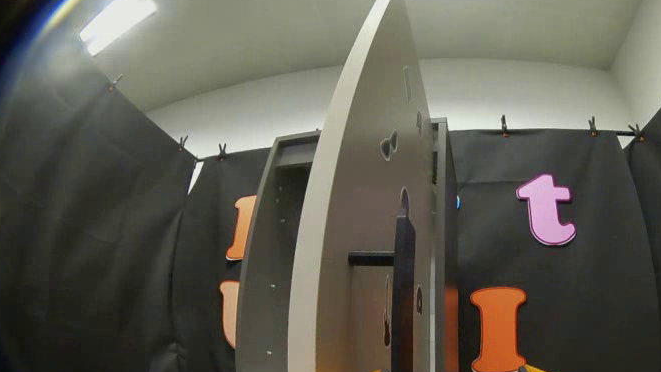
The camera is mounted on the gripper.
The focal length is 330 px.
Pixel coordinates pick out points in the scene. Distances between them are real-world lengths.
Euclidean distance pixel (186, 257) to pixel (187, 312) - 19.1 cm
pixel (191, 226) ↔ pixel (208, 177) distance - 19.8 cm
pixel (208, 177) camera depth - 109.2 cm
pixel (187, 312)-to-pixel (179, 210) depth gap - 17.2 cm
depth reading for pixel (186, 257) - 95.5 cm
estimated depth of pixel (191, 226) - 100.5 cm
